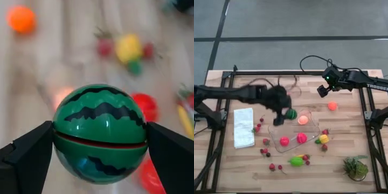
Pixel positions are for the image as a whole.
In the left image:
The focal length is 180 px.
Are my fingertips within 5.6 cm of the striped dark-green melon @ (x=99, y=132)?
Yep.
